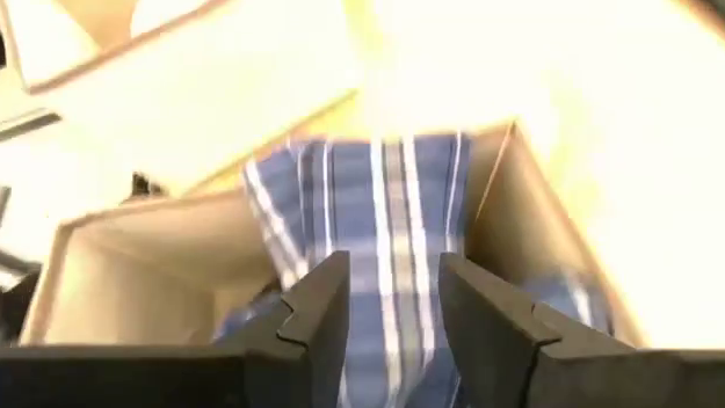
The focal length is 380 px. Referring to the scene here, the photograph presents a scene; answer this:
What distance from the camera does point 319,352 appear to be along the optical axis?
0.208 ft

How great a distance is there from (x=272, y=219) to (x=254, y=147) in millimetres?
285

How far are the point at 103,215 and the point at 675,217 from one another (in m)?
0.514

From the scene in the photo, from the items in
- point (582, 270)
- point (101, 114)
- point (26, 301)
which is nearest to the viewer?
point (582, 270)

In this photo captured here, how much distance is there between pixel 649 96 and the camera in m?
0.432

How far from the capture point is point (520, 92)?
470mm

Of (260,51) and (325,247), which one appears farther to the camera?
(260,51)

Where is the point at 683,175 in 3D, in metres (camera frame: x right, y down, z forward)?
(0.339, -0.030, 0.388)

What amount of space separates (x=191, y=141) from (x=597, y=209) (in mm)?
447

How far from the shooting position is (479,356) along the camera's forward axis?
0.261 feet

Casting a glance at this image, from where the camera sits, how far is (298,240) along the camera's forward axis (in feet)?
0.742

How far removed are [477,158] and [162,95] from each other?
0.297 meters

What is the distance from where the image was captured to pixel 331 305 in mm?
71

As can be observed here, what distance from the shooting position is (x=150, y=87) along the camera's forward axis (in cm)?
34.4

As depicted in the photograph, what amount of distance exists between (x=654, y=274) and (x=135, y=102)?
522 millimetres

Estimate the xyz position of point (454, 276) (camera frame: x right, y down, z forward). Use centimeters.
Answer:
(2.2, 1.8, 9.1)

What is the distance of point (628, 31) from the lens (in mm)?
479

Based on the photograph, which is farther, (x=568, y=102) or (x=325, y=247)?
(x=568, y=102)

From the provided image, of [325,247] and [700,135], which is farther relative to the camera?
[700,135]

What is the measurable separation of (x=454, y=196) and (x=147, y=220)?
0.703 feet

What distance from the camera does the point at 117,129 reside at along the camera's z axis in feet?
1.179

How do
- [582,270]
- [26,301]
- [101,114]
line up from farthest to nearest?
[26,301] → [101,114] → [582,270]

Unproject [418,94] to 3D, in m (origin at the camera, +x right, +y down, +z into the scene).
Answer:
(0.074, -0.145, 0.494)
